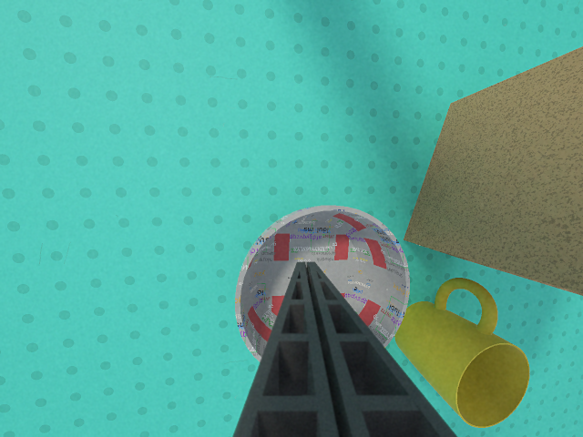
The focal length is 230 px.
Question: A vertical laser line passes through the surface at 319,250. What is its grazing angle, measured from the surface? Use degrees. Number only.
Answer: 90

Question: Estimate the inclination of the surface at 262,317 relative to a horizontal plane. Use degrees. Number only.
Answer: 67

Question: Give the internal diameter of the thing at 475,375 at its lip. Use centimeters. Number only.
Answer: 6.8

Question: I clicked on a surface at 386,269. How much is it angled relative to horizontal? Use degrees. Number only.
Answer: 78

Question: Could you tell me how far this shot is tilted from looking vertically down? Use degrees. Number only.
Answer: 13

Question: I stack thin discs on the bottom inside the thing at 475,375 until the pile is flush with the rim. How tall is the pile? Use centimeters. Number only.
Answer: 7.2

